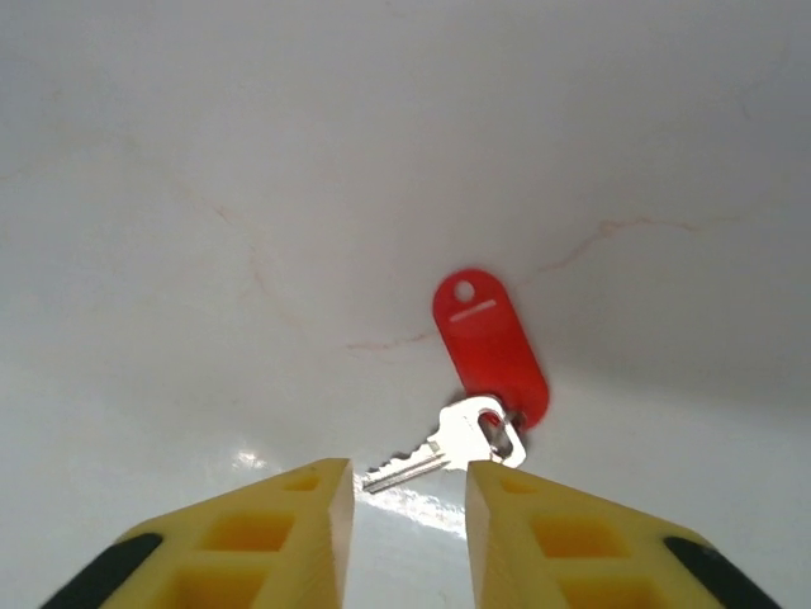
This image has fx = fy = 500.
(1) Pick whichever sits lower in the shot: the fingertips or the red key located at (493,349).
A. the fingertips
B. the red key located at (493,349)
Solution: A
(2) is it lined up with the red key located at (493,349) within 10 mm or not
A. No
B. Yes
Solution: A
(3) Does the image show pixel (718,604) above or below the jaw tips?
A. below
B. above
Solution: A
